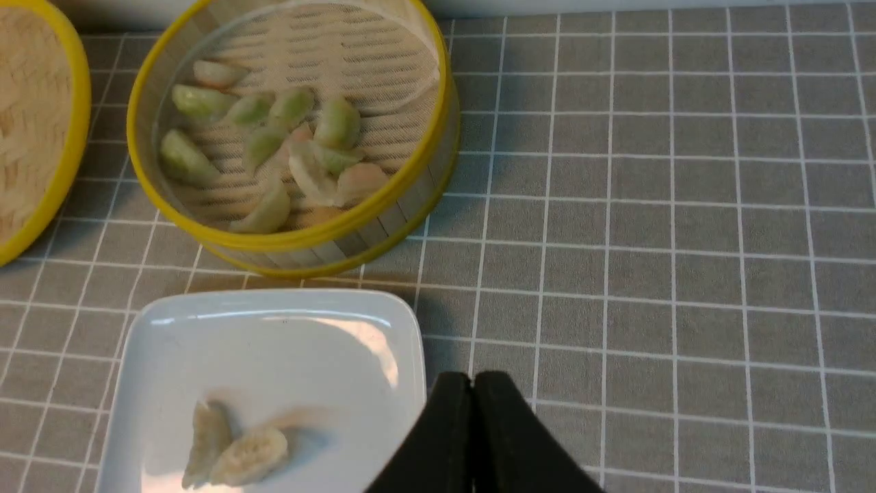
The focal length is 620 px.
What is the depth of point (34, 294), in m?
0.54
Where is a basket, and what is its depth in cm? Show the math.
Pixel: (357, 48)
Opposite edges: (128, 138), (458, 138)
Apparent size = 458 − 128 = 330 px
Actual size ≈ 26.3 cm
Distance from the camera = focal length × actual size ÷ apparent size = 620 × 26.3 ÷ 330 = 49.4 cm
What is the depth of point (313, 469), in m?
0.45
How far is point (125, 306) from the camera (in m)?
0.52
